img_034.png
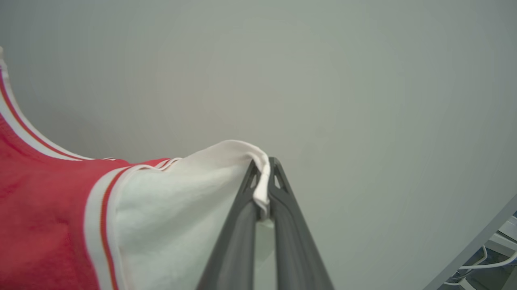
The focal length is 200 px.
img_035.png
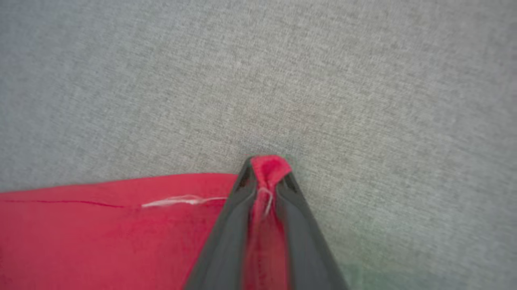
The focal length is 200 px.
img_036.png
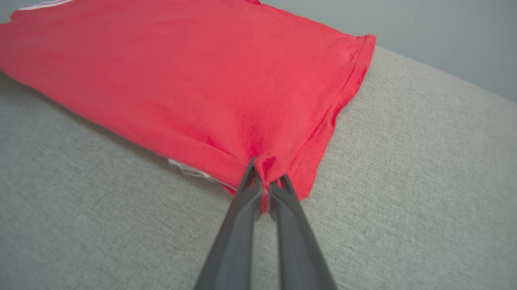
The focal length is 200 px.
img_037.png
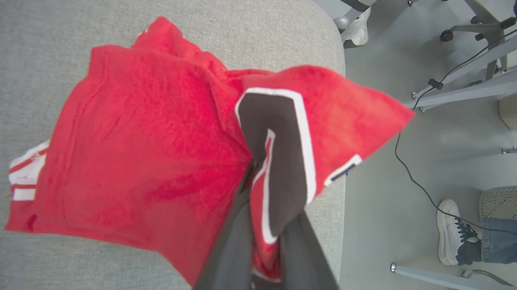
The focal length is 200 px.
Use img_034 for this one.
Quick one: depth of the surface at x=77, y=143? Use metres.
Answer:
0.32
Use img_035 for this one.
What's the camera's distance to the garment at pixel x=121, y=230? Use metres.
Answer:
0.10
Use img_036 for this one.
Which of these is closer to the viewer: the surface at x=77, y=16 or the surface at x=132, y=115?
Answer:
surface at x=132, y=115
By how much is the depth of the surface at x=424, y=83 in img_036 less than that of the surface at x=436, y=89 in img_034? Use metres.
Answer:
0.07
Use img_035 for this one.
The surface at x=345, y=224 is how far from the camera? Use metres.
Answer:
0.09
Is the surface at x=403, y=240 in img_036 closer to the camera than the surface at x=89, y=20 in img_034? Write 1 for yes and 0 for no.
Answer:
1
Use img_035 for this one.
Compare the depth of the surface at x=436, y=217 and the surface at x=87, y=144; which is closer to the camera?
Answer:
surface at x=436, y=217
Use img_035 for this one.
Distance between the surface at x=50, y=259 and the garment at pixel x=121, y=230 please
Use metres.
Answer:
0.05
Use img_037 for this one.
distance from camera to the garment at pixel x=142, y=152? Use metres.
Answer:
0.14
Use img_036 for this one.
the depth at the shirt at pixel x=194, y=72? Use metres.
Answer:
0.19
